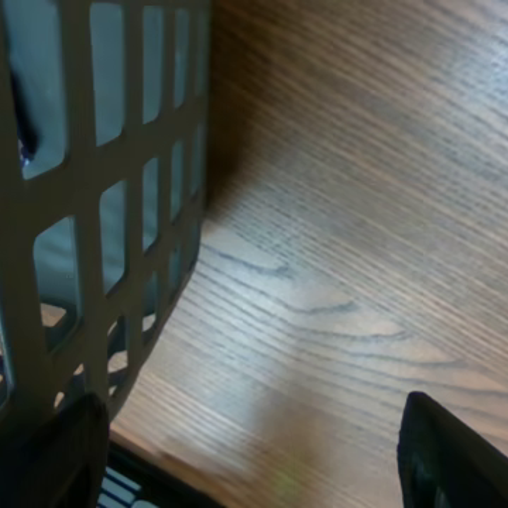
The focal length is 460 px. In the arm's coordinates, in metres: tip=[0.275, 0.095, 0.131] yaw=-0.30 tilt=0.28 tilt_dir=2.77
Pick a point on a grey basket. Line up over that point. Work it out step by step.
Grey basket: pixel (88, 260)
Spot straight below the gripper: (325, 207)
Error right in the picture ≈ -0.048 m
Error up in the picture ≈ 0.020 m (as if seen from straight overhead; perspective puts the point's pixel below the landing spot)
Picture right, in the arm's axes = (cos(yaw), sin(yaw)) = (cos(-0.30), sin(-0.30)) = (0.955, -0.296)
Picture up, in the arm's axes = (-sin(yaw), cos(yaw)) = (0.296, 0.955)
Move = error right · picture right + error up · picture up = -0.048 · (0.955, -0.296) + 0.020 · (0.296, 0.955) = (-0.040, 0.033) m
Goal = tip + move = (0.275, 0.095) + (-0.040, 0.033) = (0.235, 0.128) m
Length of the move = √((-0.040)² + 0.033²) = 0.052 m
Lined up to begin with (within 0.02 m)? 0.052 ≥ 0.02, so no
